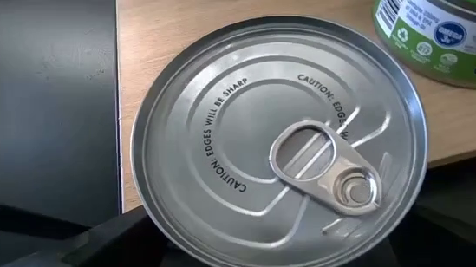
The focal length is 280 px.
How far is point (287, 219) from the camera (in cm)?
9.4
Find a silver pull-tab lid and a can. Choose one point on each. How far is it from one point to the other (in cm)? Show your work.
Silver pull-tab lid: pixel (346, 186), depth ≈ 9.4 cm
Can: pixel (280, 138), depth ≈ 10.0 cm
Difference across the image ≈ 2.7 cm
Depth difference = 10.0 − 9.4 = 0.6 cm
Distance = √(difference across the image² + depth difference²) = √(2.7² + 0.6²) = 2.8 cm
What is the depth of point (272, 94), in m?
0.106
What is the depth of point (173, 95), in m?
0.107
